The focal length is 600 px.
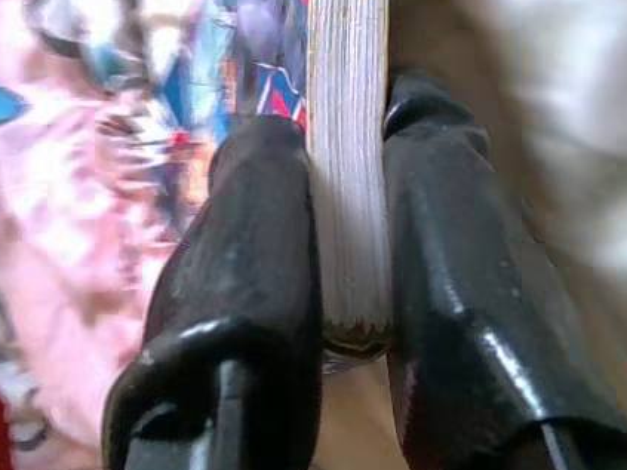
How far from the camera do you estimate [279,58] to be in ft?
0.402

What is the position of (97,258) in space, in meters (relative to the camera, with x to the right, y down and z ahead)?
(-0.112, 0.012, 0.311)

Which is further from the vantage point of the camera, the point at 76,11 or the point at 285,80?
the point at 76,11

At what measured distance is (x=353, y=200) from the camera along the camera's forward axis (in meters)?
0.074

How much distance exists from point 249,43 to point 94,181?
207 mm

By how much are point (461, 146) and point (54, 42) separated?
1.102 feet

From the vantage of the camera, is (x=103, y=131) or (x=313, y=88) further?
(x=103, y=131)

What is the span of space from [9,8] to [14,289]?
8.30 inches

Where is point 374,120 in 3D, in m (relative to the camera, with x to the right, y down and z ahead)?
(0.008, -0.015, 0.077)

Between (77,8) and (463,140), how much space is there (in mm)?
321

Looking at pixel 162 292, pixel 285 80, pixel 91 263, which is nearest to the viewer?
pixel 162 292

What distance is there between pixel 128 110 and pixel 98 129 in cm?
2.1

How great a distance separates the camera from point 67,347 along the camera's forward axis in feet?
1.194

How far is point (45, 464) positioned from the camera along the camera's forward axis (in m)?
0.524

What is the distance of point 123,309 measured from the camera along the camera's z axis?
0.966 ft

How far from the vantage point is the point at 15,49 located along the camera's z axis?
0.369m

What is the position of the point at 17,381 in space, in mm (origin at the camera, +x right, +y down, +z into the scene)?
(-237, 117, 488)

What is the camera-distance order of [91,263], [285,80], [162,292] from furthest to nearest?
[91,263], [285,80], [162,292]

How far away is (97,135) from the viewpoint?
32.1 centimetres

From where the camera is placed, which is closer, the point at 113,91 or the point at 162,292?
the point at 162,292

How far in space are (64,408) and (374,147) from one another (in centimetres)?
35.2

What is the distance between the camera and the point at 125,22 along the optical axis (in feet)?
1.044

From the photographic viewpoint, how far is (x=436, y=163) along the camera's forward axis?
7.1cm
